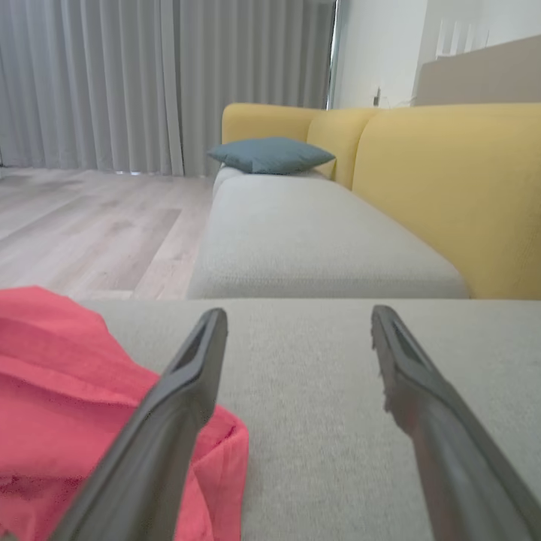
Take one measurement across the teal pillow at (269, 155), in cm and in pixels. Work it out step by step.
Physical size ≈ 61.9 cm
Endpoints: (210, 155), (333, 155)
Apparent size = 333 − 210 = 123 px
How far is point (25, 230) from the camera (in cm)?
178.2
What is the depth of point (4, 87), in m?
3.059
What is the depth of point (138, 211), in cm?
223.1
